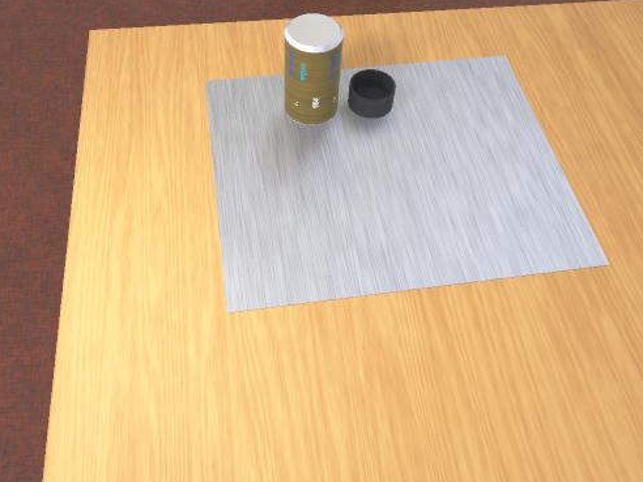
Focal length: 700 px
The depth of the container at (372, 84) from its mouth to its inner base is 3 cm.
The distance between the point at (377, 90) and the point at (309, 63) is 15 cm.
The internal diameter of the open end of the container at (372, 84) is 5 cm.
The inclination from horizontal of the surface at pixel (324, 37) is 1 degree.
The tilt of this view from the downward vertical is 35 degrees.
